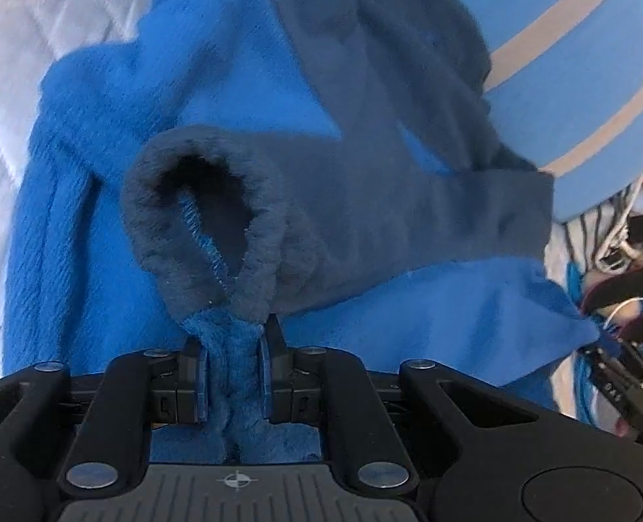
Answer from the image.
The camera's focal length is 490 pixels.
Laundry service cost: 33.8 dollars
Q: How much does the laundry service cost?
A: The laundry service costs 33.8 dollars.
Q: What's nearer the camera in this picture, point 390,121 or the fleece garment @ 242,94?
A: the fleece garment @ 242,94
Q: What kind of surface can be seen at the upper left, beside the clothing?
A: It is a pale, quilted fabric surface.
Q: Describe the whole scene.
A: A blue and dark grey fleece garment fills most of the view, with a black gripper closing around part of it at the bottom. Behind it, a pale quilted fabric shows at the upper left and a light blue surface with beige stripes at the upper right. On the right edge there is a jumble of small items, including striped fabric and dark objects.
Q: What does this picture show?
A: A black two-jawed gripper is at a piece of soft blue and dark grey fleece clothing.
